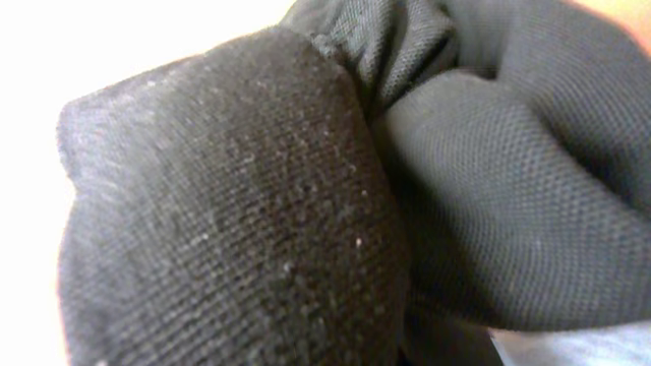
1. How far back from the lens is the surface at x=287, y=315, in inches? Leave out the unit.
2.2
